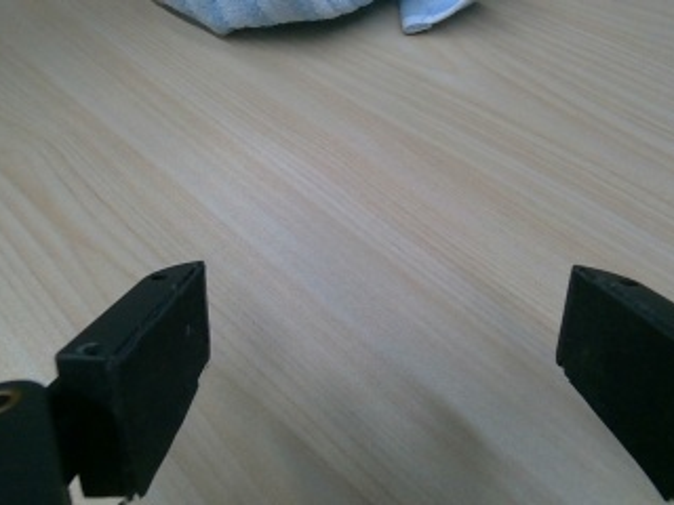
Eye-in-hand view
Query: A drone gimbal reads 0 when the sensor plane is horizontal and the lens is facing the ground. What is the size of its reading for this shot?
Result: ~33 deg
